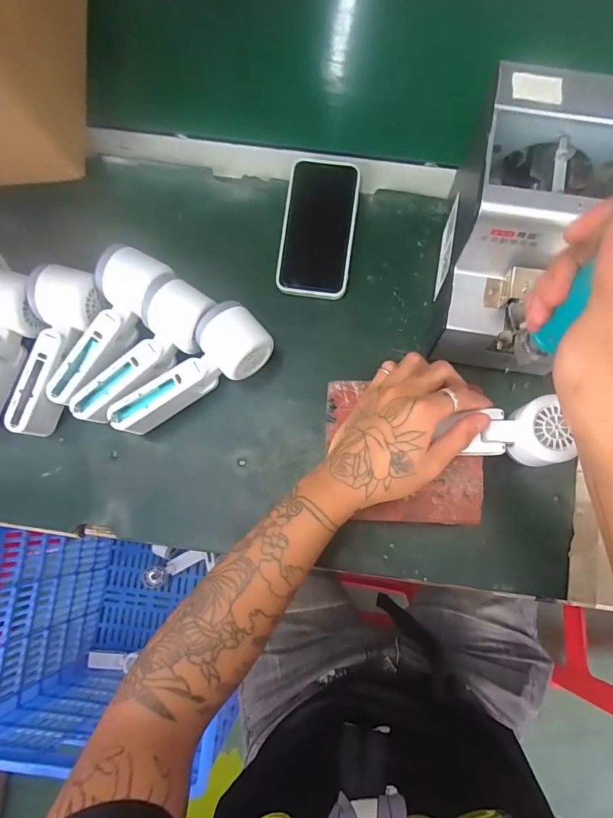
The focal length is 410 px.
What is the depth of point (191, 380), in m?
0.37
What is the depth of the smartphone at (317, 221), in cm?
42.9
